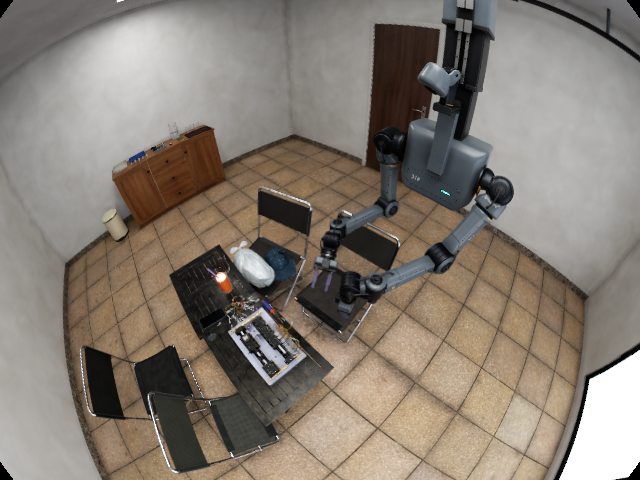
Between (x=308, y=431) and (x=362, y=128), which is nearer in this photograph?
(x=308, y=431)

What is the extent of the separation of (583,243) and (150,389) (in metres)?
3.92

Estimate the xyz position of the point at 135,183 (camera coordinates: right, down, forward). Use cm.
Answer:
(-215.4, -66.0, 209.2)

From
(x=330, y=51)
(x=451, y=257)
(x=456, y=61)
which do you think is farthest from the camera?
(x=330, y=51)

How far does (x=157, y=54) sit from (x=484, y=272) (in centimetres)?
434.7

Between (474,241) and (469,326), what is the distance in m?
1.05

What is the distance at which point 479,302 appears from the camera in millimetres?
1667

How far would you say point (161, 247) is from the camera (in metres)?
2.19

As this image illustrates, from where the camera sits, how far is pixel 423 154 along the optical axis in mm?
769

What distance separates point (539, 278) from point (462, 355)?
4.841ft

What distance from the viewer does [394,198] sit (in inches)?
41.95

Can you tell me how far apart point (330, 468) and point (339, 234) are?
138.3 cm

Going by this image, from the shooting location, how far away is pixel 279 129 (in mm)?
3706

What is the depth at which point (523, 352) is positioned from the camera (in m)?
1.27

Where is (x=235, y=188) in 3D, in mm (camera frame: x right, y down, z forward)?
(-1116, -680, 2912)

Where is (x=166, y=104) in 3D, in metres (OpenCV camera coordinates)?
(-1.938, -1.711, 2.169)

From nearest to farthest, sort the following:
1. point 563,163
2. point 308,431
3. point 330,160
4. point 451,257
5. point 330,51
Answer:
point 451,257 → point 308,431 → point 563,163 → point 330,51 → point 330,160

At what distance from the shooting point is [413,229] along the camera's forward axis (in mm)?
2307

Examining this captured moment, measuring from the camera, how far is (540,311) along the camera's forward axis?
149.6cm

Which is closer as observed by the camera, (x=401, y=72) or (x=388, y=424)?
(x=388, y=424)

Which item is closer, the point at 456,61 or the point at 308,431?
the point at 456,61

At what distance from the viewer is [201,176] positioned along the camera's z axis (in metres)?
2.75

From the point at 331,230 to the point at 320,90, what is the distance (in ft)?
9.59
